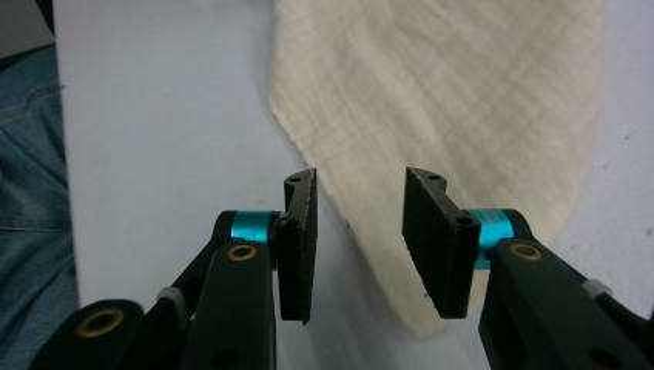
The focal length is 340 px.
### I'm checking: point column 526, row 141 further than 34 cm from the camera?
no

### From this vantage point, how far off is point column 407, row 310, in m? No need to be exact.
0.11 m.

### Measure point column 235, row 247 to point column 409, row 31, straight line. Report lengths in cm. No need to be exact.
16 cm or so.

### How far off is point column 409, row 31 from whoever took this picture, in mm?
Approximately 177 mm.

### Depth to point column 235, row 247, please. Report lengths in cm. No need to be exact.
The depth is 7 cm.

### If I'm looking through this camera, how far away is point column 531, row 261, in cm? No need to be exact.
Depth: 6 cm.

